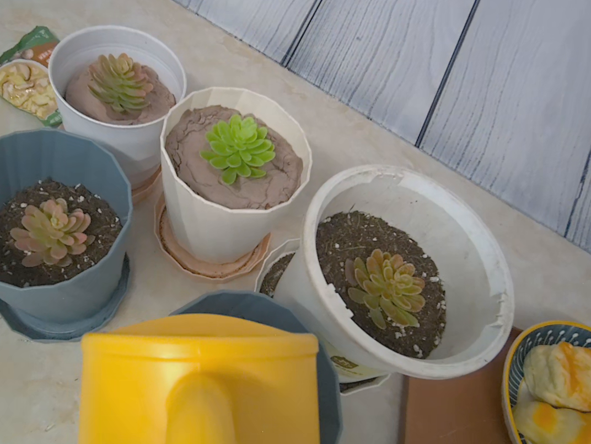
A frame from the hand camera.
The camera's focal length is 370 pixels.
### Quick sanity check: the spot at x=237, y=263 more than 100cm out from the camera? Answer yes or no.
no

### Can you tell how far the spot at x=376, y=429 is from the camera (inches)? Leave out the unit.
15

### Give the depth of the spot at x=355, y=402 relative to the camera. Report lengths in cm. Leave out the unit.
39

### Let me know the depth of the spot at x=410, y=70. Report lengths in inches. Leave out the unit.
23

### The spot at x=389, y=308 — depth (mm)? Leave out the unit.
320

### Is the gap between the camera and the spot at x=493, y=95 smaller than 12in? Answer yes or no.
no

